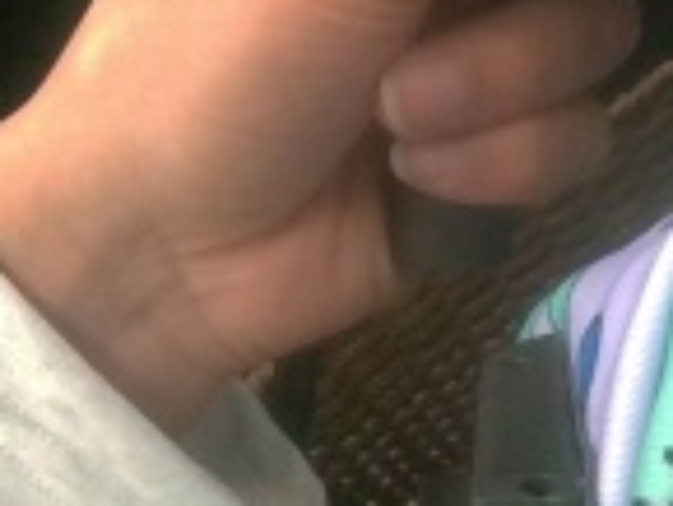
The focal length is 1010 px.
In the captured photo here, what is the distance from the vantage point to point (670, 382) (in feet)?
0.248

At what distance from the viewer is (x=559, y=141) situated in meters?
0.161

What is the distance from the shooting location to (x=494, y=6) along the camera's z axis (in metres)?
0.154

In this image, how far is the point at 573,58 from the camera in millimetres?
153
